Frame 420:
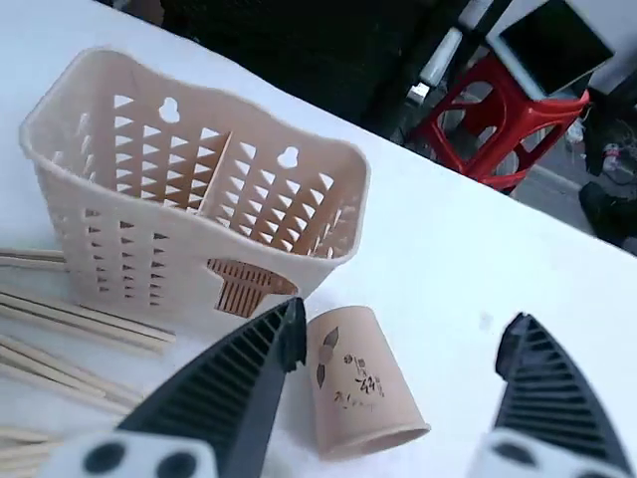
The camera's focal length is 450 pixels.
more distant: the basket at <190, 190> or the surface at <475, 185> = The surface at <475, 185>
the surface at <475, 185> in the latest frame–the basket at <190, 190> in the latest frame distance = 0.313 meters
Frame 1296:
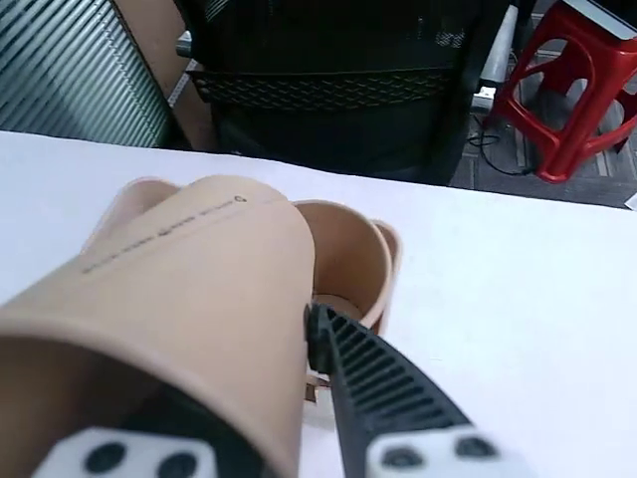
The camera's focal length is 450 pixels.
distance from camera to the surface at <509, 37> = 0.683 meters
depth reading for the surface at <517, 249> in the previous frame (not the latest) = 0.466 meters
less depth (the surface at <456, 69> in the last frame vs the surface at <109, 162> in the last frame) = The surface at <109, 162> in the last frame
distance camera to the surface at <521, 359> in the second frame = 0.339 meters
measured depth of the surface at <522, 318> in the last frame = 0.357 meters
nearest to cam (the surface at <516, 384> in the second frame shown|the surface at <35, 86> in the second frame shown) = The surface at <516, 384> in the second frame shown
